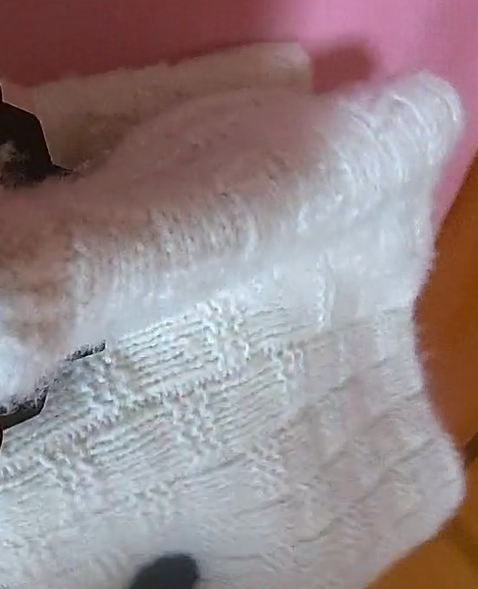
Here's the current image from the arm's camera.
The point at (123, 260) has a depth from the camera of 4.1 inches.
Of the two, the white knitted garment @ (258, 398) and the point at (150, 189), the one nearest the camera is the point at (150, 189).
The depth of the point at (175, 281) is 4.5 inches.
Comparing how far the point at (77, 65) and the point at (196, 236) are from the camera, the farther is the point at (77, 65).
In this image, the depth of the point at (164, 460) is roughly 6.2 inches.
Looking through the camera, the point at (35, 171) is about 4.2 inches away.
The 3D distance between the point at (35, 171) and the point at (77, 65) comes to 2.6 inches.
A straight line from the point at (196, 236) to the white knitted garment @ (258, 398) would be 2.9 inches long.
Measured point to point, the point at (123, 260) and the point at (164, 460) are 3.0 inches apart.
